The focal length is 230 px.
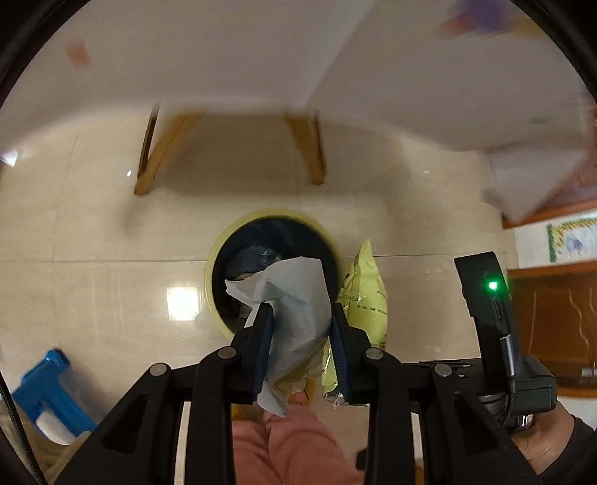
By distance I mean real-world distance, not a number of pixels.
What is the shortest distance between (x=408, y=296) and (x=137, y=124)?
1044mm

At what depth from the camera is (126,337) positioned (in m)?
0.446

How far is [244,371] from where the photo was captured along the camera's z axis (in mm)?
70

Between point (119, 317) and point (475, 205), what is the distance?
1.582 metres

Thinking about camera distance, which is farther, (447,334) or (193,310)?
(447,334)

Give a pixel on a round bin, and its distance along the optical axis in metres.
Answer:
(220, 254), 0.344 metres

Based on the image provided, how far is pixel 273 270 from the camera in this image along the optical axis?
10.3 centimetres

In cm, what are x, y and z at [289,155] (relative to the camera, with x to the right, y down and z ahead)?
(-2.3, -28.9, 63.9)

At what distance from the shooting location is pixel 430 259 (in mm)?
770

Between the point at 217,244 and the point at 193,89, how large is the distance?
0.256 m

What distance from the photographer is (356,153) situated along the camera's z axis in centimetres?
71.5

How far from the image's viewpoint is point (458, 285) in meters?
0.819

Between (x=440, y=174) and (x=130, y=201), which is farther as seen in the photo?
(x=440, y=174)

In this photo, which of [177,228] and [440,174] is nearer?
[177,228]

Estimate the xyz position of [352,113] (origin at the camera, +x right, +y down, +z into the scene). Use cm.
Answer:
(3.1, -7.8, 11.1)

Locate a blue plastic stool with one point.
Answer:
[49, 384]

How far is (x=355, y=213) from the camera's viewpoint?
2.238 feet

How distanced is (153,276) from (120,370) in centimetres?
29.8

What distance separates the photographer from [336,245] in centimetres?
37.6

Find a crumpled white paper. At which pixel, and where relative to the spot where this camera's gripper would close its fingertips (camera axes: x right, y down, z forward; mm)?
(295, 302), offset (-1, -13, -35)
